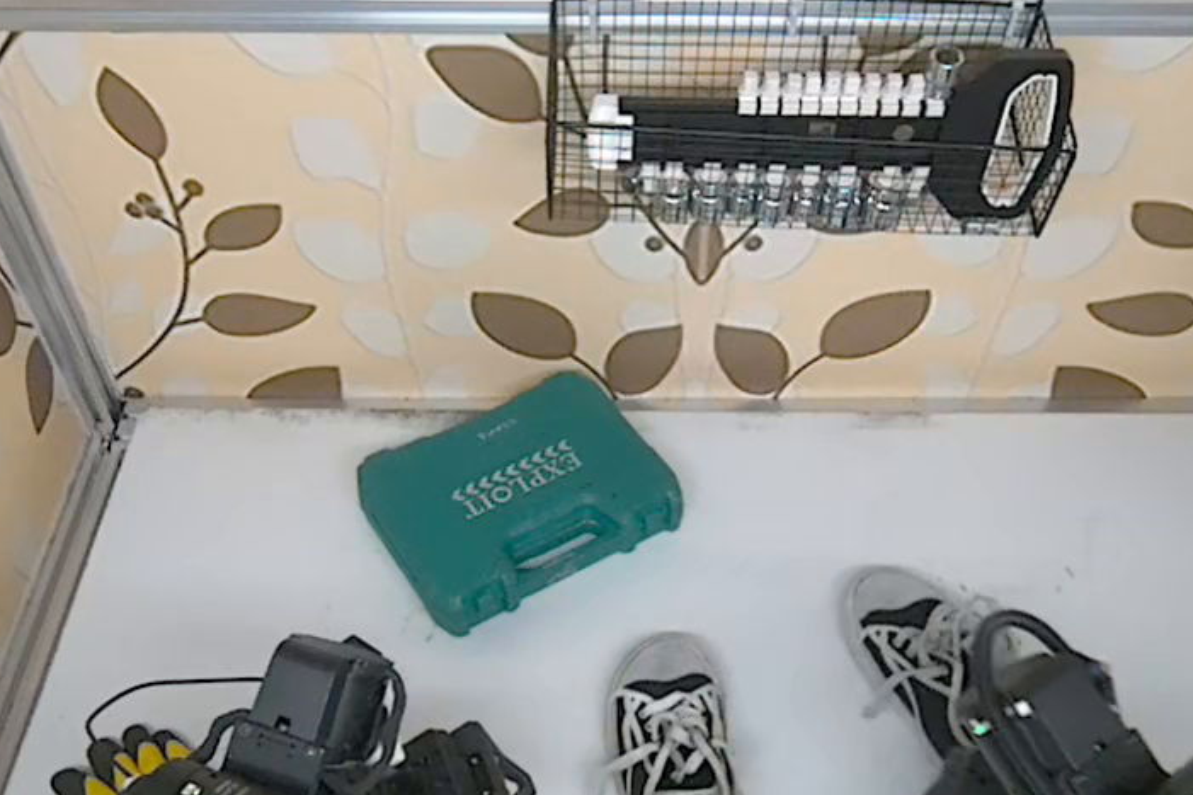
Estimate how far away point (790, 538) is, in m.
1.142
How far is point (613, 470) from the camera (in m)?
1.128
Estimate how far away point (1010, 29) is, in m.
0.929
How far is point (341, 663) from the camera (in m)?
0.621
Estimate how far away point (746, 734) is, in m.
0.991
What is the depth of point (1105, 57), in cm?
98.5
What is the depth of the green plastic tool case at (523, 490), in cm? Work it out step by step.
Edges: (402, 550), (644, 429)
True span ≈ 24.6 cm
Apparent span = sqrt((644 - 402)^2 + (550 - 429)^2) = 271 px
Focal length ≈ 1250 px
Depth = focal length * true span / apparent span = 1250 * 24.6 / 271 = 113.5 cm
